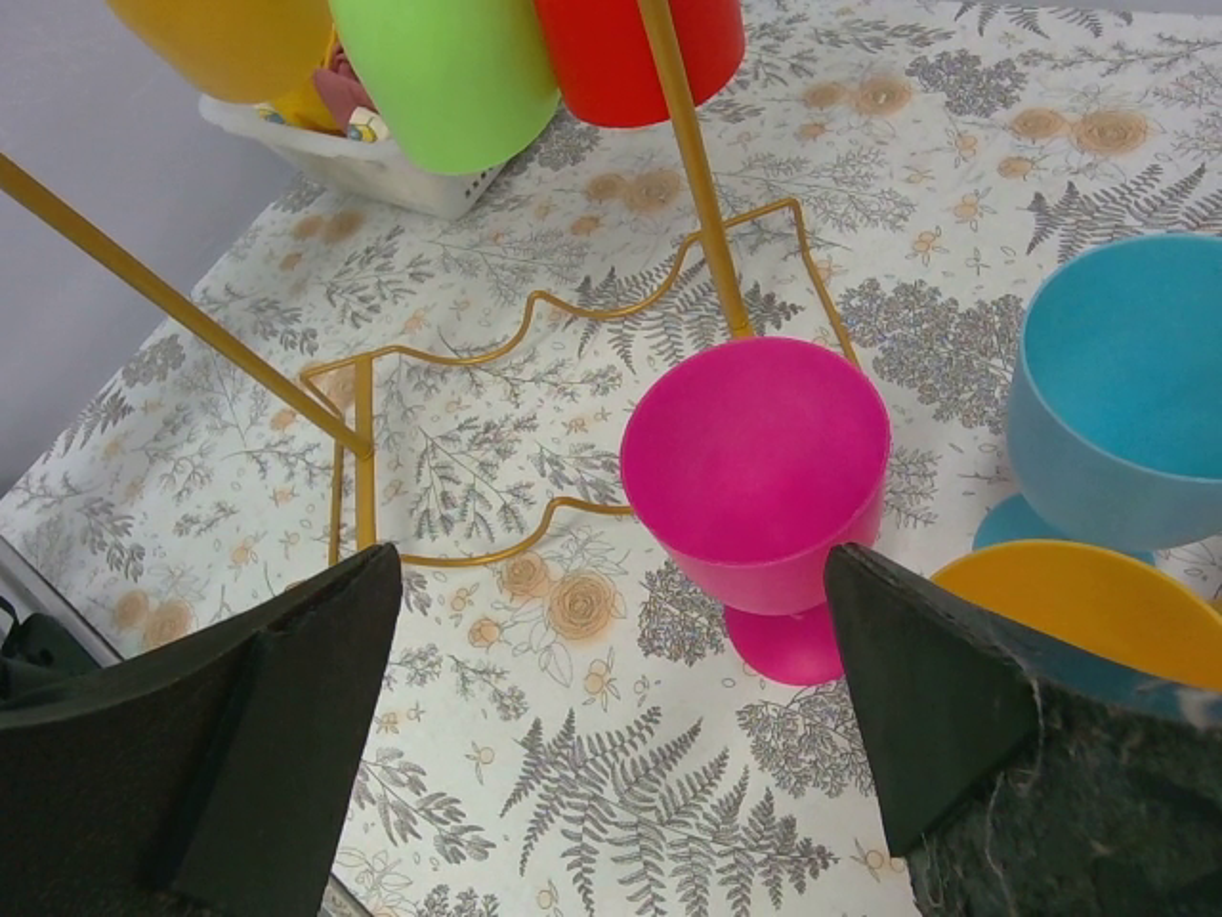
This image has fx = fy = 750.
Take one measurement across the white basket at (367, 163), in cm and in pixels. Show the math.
Physical size ≈ 21.8 cm
Opposite edges: (217, 125), (479, 194)
Size in the image = sqrt((479 - 217)^2 + (194 - 125)^2) = 271 px
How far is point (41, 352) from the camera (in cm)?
64.7
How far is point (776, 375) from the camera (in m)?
0.26
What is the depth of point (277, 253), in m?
0.66
